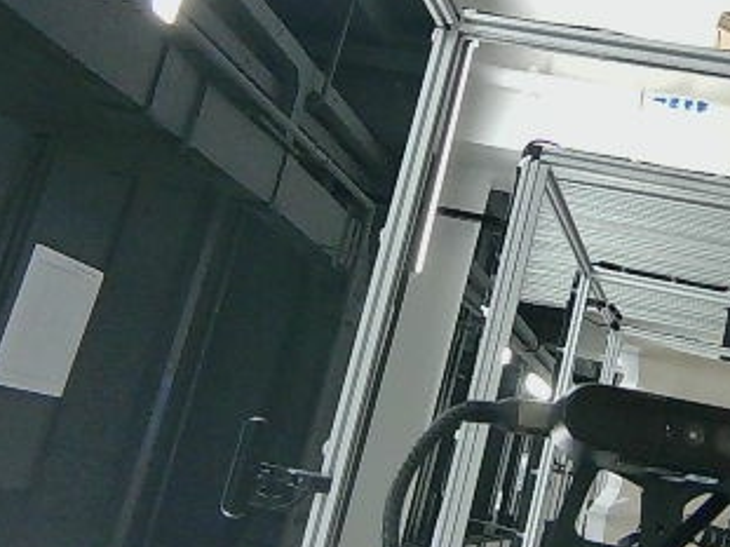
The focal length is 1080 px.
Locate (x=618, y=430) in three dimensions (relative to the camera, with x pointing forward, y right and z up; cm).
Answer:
(35.0, 8.2, -5.2)

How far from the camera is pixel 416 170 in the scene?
4.902 ft

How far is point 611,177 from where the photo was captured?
7.018 feet

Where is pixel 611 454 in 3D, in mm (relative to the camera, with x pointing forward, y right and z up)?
(350, 80, -59)

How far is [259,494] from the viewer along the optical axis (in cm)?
149.3

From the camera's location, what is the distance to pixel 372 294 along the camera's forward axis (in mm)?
1489

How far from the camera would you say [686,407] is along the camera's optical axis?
0.356 meters

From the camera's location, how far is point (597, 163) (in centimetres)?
213.4

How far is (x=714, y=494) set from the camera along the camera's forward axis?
359 millimetres

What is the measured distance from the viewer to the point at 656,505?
0.363 m

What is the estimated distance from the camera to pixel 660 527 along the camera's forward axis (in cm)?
36.5
